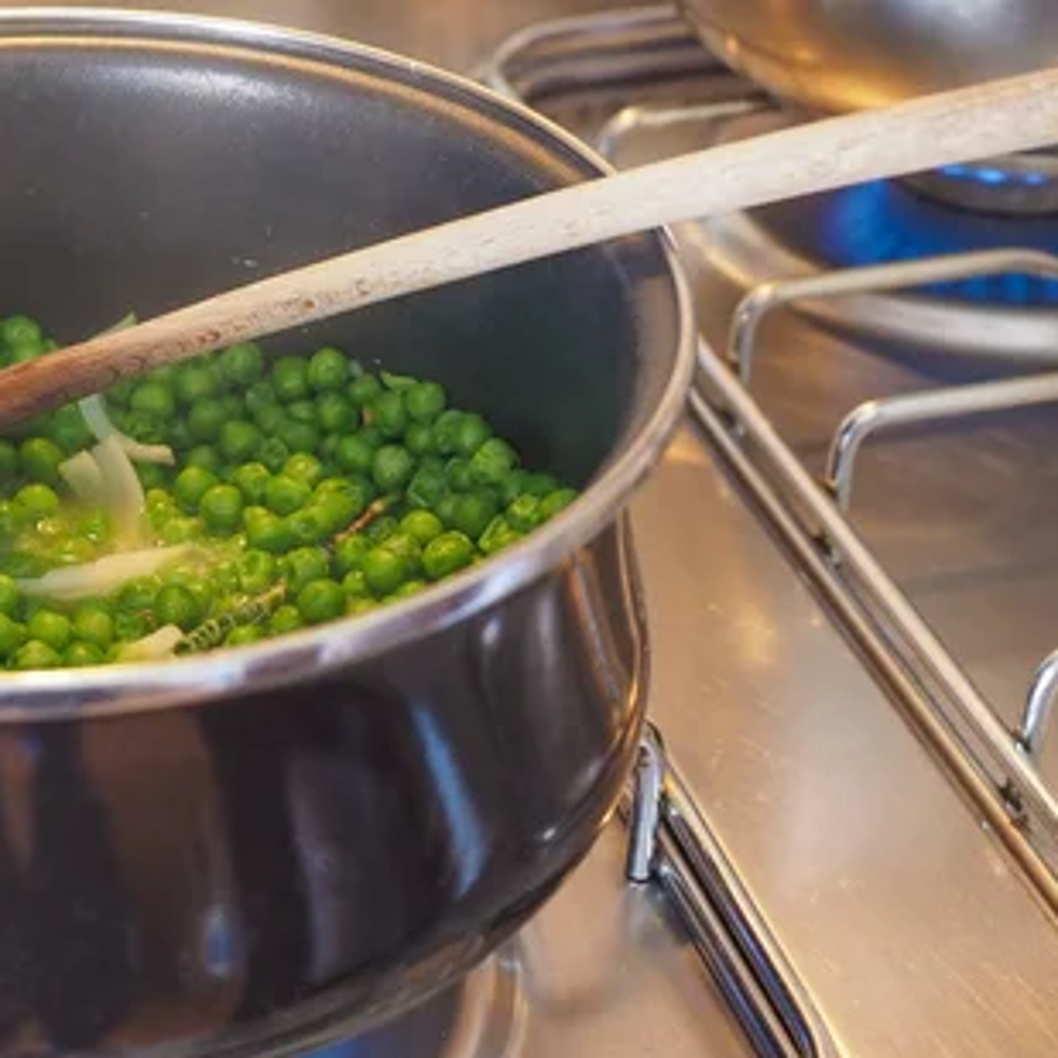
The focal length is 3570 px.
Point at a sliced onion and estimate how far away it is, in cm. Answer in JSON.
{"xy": [107, 573], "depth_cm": 61.1}
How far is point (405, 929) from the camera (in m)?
0.506
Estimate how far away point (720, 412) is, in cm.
70.8
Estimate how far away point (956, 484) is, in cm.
69.5
